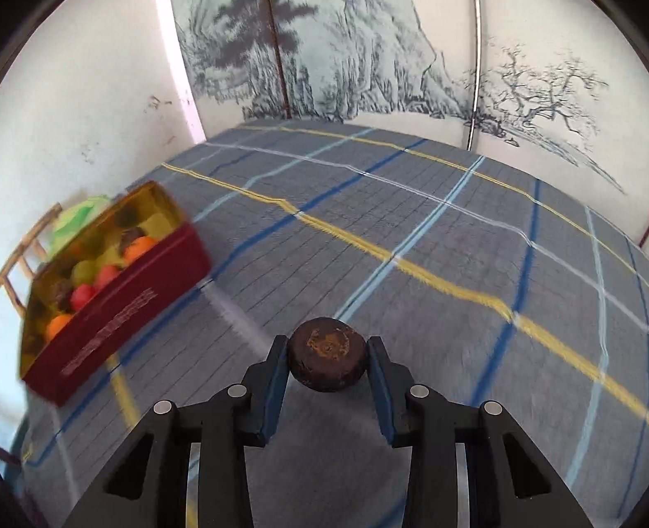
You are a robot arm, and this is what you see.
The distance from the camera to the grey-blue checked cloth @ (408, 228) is 21 centimetres.
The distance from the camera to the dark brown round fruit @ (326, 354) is 11 centimetres.
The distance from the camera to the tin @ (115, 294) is 14 centimetres.
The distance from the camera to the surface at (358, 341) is 11 centimetres.
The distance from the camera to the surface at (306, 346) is 11 centimetres.
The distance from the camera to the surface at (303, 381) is 11 centimetres.
